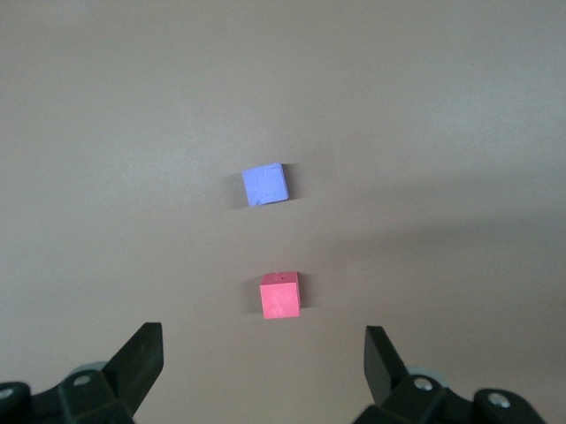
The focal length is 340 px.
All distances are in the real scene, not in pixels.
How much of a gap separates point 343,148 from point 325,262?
0.202 metres

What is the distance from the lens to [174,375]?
2.163 feet

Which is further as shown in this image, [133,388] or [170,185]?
[170,185]

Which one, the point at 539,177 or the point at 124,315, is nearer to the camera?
the point at 539,177

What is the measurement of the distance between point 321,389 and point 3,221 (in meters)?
0.675

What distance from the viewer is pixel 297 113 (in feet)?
1.908

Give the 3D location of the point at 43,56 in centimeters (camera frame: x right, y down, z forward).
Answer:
(-42.1, -27.8, 59.2)

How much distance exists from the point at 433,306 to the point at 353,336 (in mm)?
155

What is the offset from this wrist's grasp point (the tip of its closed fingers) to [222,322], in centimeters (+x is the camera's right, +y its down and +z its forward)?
(-10.8, 13.8, 47.5)

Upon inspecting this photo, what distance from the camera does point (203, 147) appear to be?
597mm

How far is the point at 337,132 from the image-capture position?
0.582m

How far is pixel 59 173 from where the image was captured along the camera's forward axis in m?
0.618

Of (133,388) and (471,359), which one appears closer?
(133,388)

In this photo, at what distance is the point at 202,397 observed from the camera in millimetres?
663

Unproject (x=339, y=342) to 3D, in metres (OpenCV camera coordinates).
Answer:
(0.098, 0.234, 0.631)

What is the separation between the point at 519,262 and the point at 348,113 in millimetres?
397

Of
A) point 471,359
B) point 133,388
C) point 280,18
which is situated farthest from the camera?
point 471,359

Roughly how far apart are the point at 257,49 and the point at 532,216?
548mm

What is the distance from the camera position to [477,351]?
0.619 metres

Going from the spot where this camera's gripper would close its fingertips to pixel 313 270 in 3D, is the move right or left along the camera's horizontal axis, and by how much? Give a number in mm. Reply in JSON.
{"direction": "right", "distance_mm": 60}

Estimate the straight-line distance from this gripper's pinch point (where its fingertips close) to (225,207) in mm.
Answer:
462

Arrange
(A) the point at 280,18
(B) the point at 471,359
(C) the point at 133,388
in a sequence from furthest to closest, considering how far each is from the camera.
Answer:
1. (B) the point at 471,359
2. (A) the point at 280,18
3. (C) the point at 133,388

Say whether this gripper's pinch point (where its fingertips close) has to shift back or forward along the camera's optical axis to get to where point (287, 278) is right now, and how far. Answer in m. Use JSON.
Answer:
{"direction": "forward", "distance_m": 0.419}

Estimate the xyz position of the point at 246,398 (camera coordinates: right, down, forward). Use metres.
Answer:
(-0.076, 0.354, 0.658)

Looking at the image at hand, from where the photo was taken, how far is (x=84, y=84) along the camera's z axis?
1.949 feet

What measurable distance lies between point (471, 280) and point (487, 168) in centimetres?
19.7

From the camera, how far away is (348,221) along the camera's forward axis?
60.1 centimetres
